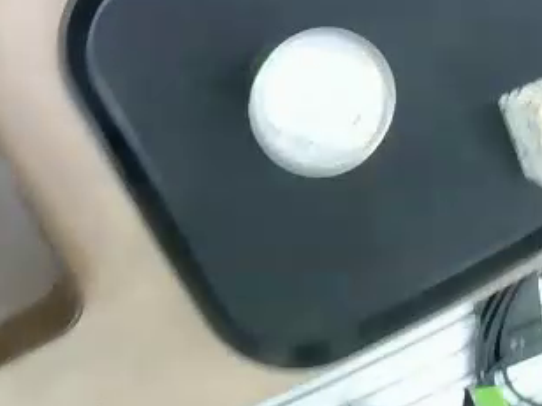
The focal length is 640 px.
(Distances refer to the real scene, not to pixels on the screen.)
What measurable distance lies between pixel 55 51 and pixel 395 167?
200mm

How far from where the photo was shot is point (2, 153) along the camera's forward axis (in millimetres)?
343

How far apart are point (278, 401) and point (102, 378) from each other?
0.723ft

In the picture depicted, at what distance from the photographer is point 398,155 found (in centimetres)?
35.6

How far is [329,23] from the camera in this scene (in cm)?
33.4

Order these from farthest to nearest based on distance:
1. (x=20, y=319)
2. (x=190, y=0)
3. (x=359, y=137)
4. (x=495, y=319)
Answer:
1. (x=495, y=319)
2. (x=20, y=319)
3. (x=190, y=0)
4. (x=359, y=137)

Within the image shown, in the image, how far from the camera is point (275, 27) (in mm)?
333

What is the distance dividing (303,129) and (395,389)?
0.40m

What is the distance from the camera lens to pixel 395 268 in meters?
0.38

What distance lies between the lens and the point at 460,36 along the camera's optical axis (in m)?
0.34

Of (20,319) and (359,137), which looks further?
(20,319)

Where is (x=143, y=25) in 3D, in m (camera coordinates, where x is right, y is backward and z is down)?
(-0.067, -0.329, -0.096)

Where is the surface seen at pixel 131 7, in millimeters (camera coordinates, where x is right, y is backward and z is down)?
(-74, -326, -105)

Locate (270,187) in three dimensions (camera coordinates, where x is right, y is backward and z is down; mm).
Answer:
(0, -356, -9)

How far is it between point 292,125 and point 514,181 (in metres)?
0.19

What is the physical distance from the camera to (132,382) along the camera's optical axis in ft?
1.26

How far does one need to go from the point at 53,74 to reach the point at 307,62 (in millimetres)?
171

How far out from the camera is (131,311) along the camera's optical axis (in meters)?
0.37

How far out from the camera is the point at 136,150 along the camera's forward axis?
346 mm

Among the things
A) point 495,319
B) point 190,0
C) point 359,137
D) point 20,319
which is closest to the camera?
point 359,137

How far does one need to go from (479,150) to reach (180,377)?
227 millimetres

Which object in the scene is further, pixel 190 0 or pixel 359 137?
pixel 190 0

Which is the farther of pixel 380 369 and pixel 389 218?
pixel 380 369
